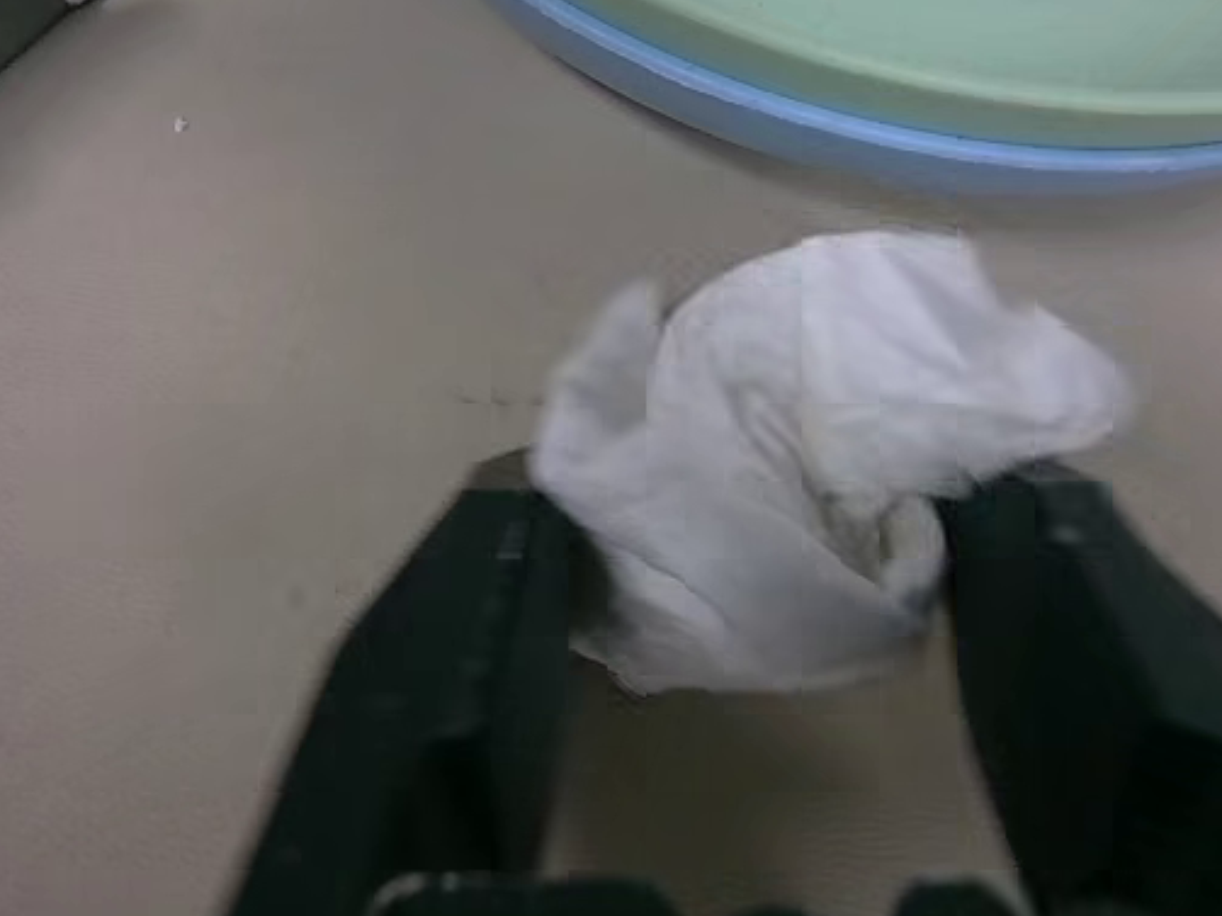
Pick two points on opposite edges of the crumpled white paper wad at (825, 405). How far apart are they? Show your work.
Real span: about 5.3 cm
Edge pixels: (585, 655), (974, 250)
Apparent span = sqrt((974 - 585)^2 + (655 - 250)^2) = 562 px
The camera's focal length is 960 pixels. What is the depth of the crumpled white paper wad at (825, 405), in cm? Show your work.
Distance from the camera = focal length * real span / apparent span = 960 * 5.3 / 562 = 9.1 cm
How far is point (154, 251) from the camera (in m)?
0.12
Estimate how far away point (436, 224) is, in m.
0.13
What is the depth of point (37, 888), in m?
0.09
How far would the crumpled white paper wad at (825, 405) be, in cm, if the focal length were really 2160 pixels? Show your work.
Distance from the camera = focal length * real span / apparent span = 2160 * 5.3 / 562 = 20.4 cm
